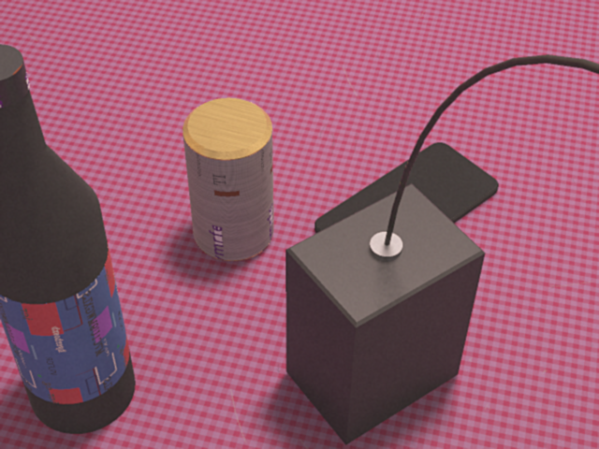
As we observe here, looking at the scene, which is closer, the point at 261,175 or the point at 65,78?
the point at 261,175

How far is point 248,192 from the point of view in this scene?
2.485 feet

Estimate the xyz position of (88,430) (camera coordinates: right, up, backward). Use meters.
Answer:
(-0.148, -0.144, -0.710)

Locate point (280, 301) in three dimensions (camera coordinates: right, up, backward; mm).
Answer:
(-15, -60, -790)

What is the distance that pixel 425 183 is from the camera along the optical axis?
86.5 cm

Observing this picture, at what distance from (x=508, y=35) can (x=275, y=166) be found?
11.70 inches

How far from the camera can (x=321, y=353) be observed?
66.7cm

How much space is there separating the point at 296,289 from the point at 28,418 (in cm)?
22.2

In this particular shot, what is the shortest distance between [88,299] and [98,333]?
0.037 meters

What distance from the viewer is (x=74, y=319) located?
61.9cm

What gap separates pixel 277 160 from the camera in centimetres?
89.4

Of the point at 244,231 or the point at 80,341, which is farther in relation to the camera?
the point at 244,231

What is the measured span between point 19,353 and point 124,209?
0.743ft

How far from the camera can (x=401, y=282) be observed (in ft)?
2.042

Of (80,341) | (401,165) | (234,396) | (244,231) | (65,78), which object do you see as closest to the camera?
(80,341)

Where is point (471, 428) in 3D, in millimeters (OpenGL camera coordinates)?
(121, -144, -717)

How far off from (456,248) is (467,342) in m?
0.148

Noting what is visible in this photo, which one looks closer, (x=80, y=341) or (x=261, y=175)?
(x=80, y=341)

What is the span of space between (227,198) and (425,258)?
185mm

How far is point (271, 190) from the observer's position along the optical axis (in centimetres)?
78.8

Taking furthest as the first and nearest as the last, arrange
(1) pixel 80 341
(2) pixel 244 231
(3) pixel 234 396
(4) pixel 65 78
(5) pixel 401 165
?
(4) pixel 65 78 > (5) pixel 401 165 > (2) pixel 244 231 > (3) pixel 234 396 > (1) pixel 80 341

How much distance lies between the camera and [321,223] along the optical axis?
32.84 inches

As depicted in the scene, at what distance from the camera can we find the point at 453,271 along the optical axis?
2.070ft
